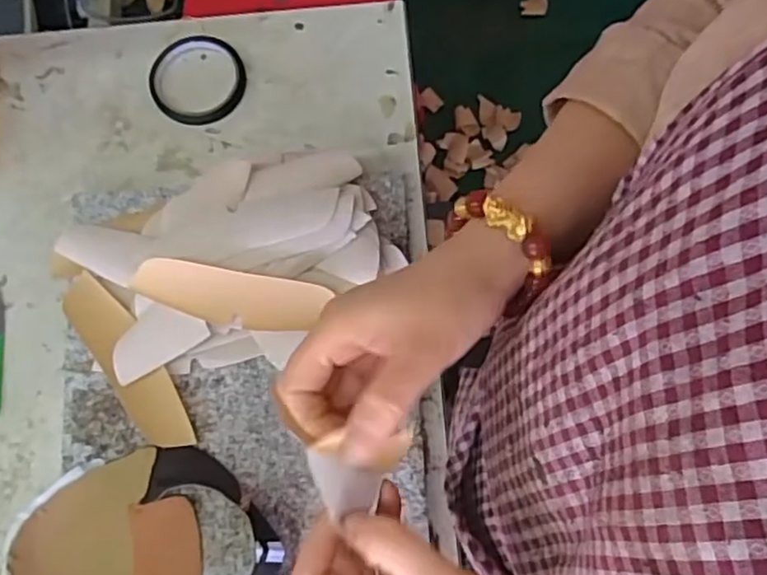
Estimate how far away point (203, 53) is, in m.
0.63
